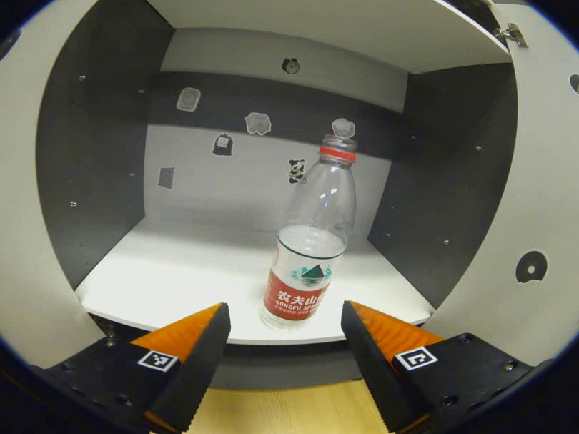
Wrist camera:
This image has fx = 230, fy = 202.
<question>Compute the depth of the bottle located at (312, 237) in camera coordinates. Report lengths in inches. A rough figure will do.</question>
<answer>7 in from the camera.</answer>
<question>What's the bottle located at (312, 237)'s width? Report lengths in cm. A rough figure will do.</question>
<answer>Around 5 cm across.</answer>
